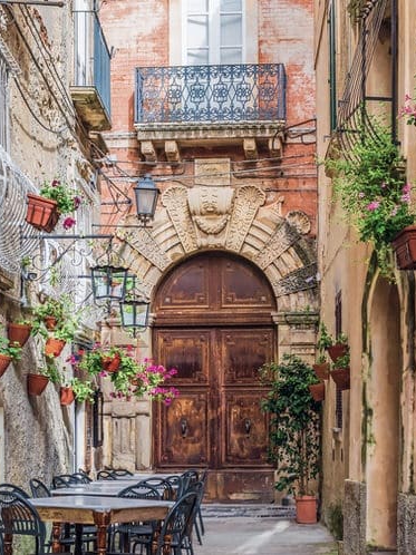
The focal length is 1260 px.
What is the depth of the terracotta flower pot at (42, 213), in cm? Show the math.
Edge pixels: (40, 195), (40, 231)
Physical size ≈ 28.3 cm
Size in the image = 231 − 195 = 36 px
Depth = focal length × physical size / size in the image = 1260 × 28.3 / 36 = 990.5 cm
